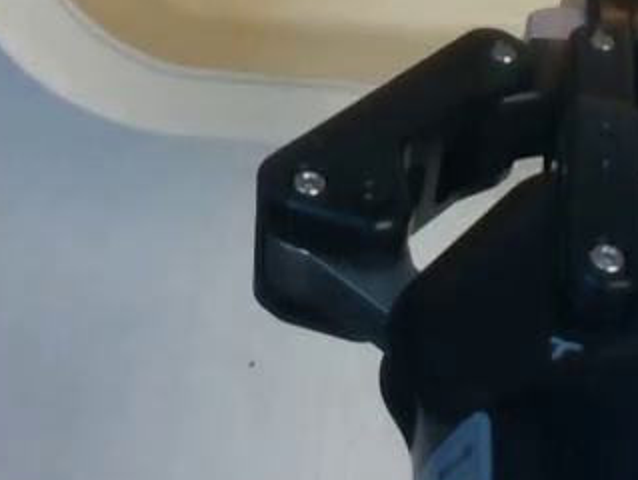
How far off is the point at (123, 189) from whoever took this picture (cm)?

Roughly 51.8 centimetres.

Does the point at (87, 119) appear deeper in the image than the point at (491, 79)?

yes

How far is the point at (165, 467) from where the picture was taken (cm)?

Maybe 54.6 centimetres.

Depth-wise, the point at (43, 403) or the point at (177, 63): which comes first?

Closer: the point at (177, 63)

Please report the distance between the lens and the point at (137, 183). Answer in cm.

Its depth is about 51.7 centimetres.

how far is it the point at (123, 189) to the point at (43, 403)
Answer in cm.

Roughly 10.1 centimetres.

